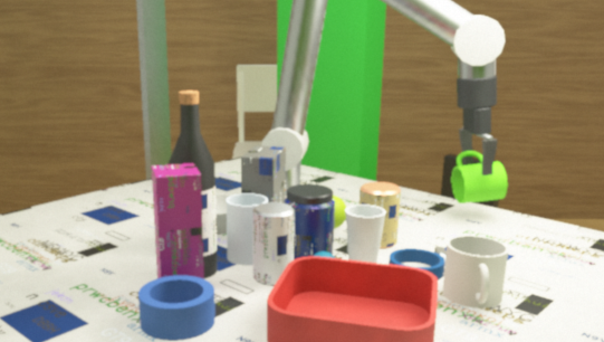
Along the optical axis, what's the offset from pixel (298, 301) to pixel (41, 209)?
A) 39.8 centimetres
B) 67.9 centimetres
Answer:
A
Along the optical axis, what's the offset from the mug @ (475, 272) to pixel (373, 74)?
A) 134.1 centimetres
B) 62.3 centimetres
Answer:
A
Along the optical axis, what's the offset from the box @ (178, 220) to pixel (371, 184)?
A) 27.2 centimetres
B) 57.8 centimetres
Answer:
A
